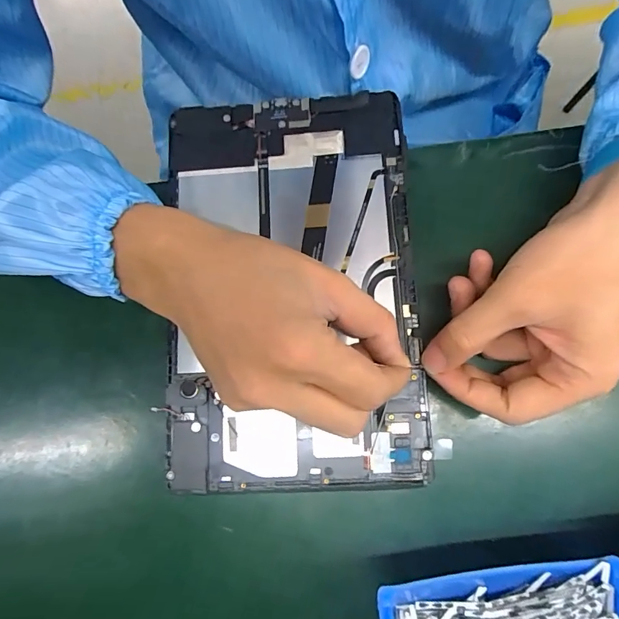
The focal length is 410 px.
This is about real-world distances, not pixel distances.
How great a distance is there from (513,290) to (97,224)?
204mm

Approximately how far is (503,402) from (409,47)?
25.3 cm

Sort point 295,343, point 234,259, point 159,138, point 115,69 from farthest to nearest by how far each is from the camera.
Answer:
point 115,69
point 159,138
point 234,259
point 295,343

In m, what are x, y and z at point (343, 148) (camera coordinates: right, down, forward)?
(0.021, -0.102, 0.267)

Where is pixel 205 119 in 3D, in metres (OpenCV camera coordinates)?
(-0.070, -0.126, 0.279)

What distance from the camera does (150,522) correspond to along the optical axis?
0.903 m

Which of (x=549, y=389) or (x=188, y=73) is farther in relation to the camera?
(x=188, y=73)

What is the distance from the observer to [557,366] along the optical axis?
7.99 inches

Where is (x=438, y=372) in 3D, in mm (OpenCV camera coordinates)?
(71, 35, 229)

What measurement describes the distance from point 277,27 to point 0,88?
0.172 meters

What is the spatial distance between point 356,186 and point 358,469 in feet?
0.558

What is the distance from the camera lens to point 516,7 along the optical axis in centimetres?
27.5

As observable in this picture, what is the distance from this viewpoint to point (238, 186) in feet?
1.121

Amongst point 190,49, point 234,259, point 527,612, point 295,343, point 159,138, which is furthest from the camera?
point 159,138

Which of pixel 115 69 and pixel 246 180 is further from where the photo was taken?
pixel 115 69

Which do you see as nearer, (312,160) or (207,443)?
(207,443)

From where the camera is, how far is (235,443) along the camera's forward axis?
0.771 ft

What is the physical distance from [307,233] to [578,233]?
0.462ft

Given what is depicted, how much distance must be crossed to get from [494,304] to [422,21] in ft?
0.704

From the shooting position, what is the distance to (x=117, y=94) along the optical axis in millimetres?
971

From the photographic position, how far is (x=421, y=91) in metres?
0.328

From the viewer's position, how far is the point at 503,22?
28.5 centimetres

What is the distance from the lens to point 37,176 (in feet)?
0.651
